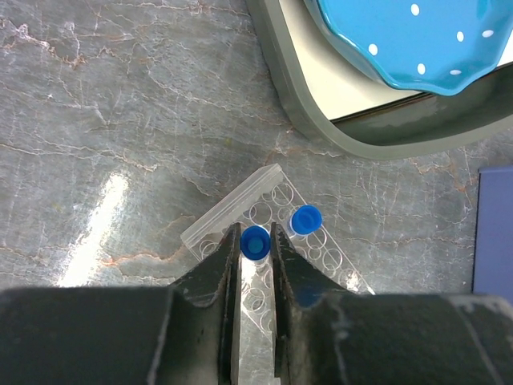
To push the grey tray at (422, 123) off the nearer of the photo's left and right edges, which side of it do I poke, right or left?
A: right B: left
B

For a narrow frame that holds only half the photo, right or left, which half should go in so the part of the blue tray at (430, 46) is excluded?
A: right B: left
B

